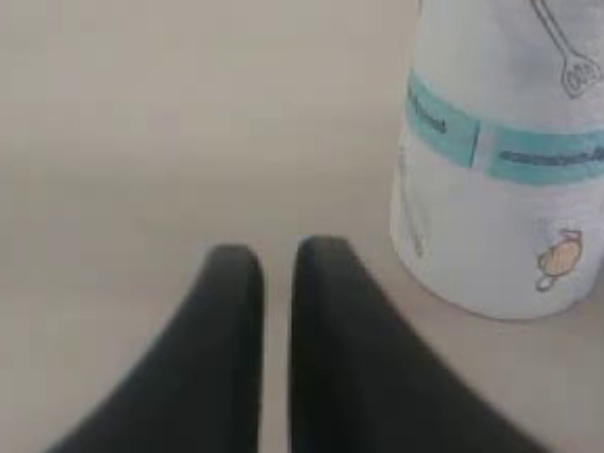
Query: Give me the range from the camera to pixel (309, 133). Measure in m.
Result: Roughly 0.453 metres.
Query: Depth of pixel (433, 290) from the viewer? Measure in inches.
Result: Roughly 15.0 inches.
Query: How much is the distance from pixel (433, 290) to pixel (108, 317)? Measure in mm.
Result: Roughly 116 millimetres.
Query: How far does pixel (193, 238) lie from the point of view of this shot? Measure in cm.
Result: Roughly 39.5 centimetres.
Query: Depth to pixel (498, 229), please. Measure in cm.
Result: Roughly 35.2 centimetres.
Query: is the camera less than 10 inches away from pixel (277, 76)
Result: No.
